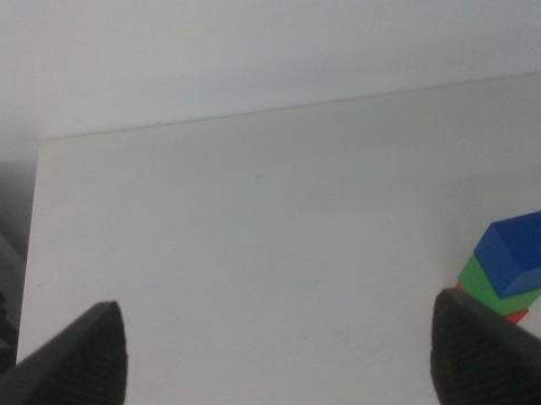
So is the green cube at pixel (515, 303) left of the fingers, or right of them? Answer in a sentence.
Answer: It's right for the green cube at pixel (515, 303).
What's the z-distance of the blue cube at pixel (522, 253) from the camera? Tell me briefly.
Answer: About 41.9 cm from the camera.
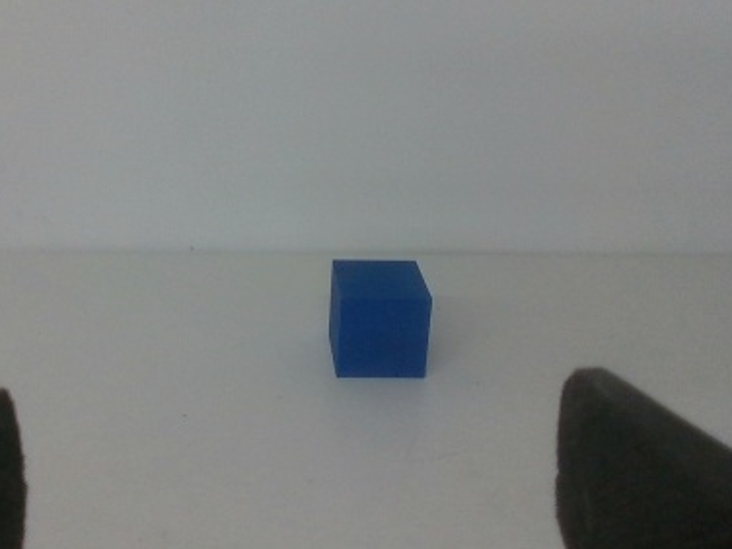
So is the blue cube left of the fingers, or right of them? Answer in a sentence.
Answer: It's right for the blue cube.
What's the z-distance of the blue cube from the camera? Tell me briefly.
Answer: About 48.8 cm from the camera.
